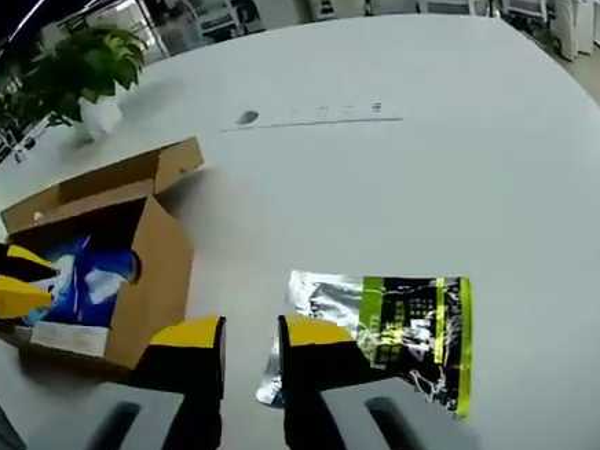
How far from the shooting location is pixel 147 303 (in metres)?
0.202

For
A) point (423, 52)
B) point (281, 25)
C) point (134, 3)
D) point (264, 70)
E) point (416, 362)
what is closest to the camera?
point (416, 362)

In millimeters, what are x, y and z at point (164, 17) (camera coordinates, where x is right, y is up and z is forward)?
(-2496, 4013, 4089)

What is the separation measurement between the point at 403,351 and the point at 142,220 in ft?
0.768

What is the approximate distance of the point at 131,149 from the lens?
50.2cm

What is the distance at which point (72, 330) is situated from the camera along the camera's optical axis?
184 millimetres

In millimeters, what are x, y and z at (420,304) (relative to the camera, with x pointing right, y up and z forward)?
(100, -67, 219)

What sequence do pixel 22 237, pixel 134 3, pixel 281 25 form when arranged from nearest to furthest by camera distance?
pixel 22 237
pixel 281 25
pixel 134 3

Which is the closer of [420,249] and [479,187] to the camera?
[420,249]

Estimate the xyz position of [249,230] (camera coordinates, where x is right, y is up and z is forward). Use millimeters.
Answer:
(-54, -6, 309)

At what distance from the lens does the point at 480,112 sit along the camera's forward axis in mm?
346

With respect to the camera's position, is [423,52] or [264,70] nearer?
[423,52]

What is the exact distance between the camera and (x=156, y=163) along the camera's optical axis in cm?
37.6

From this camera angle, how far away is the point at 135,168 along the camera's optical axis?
37.9 cm

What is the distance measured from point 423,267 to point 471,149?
178 mm

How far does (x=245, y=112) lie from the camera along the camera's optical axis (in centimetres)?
47.4

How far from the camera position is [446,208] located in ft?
0.888

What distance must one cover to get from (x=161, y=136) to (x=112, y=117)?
26.6 centimetres

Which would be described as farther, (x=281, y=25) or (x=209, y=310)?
(x=281, y=25)

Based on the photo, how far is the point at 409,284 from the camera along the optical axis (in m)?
0.233

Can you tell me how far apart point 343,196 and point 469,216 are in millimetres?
139

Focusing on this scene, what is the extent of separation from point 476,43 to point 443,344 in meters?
0.656

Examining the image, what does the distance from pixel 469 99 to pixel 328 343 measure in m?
0.439
